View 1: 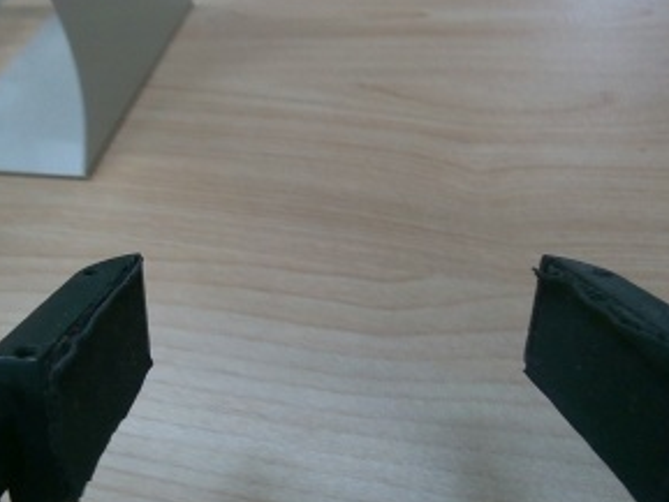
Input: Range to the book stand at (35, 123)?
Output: 21.4 cm.
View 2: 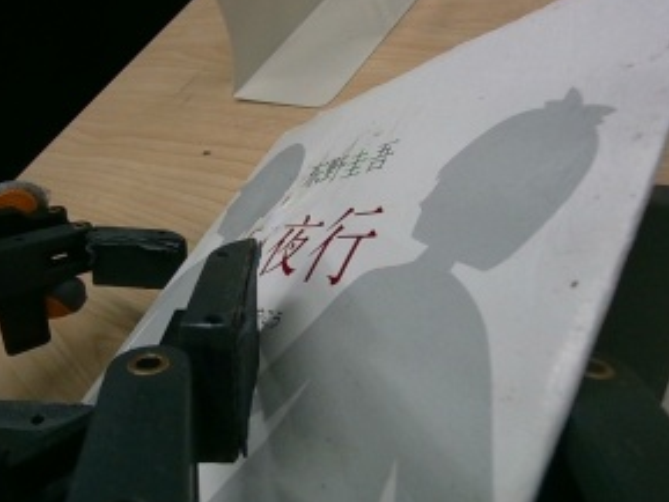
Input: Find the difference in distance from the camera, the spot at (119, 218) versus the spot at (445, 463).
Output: 24.3 cm.
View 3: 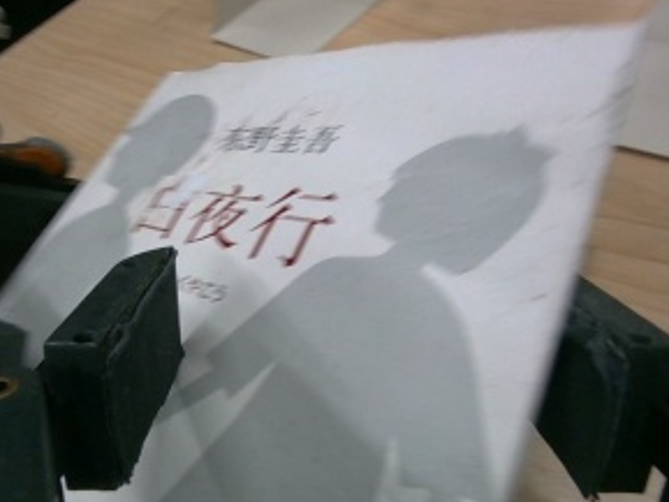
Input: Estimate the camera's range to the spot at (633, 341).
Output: 6.9 cm.
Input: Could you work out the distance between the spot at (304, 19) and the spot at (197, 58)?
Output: 7.2 cm.
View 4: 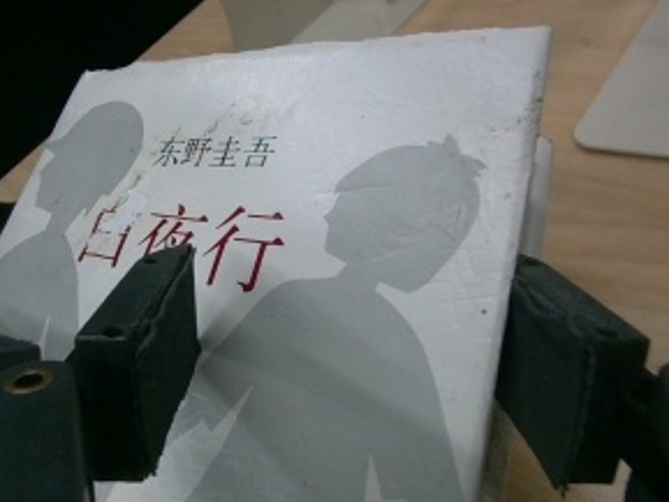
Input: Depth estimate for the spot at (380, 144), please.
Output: 10.4 cm.
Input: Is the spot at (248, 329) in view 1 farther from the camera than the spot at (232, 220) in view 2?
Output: No.
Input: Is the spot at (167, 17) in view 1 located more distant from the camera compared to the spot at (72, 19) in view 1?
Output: Yes.
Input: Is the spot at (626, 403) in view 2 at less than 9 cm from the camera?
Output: Yes.
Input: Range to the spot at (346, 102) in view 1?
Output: 20.9 cm.
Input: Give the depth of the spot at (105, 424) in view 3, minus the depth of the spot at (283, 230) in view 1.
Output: -10.7 cm.
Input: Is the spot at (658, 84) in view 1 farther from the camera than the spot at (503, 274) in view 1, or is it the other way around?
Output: The spot at (658, 84) in view 1.
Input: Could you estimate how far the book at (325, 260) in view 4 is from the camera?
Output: 9.7 cm.
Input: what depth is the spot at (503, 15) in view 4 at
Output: 27.4 cm.
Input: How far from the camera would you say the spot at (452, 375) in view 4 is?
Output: 8.1 cm.
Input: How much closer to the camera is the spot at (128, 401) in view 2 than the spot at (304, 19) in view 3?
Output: 24.4 cm.
